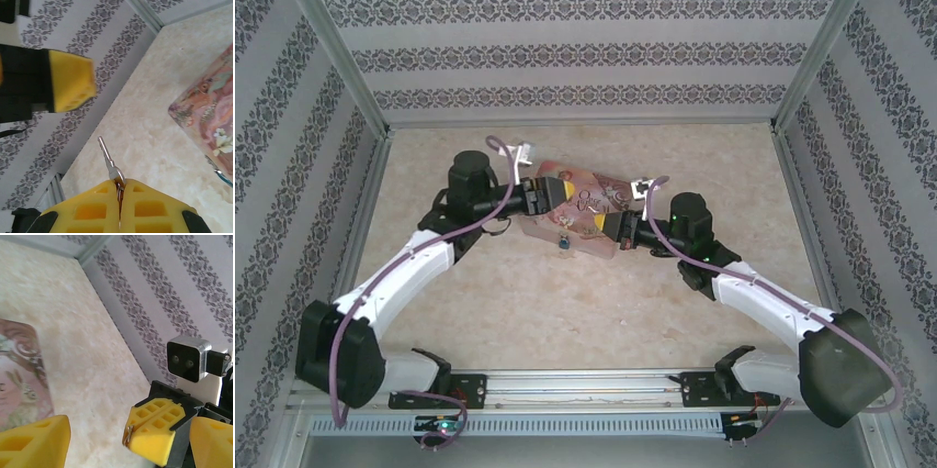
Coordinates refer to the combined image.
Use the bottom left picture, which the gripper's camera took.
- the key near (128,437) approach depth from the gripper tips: 4.7 cm
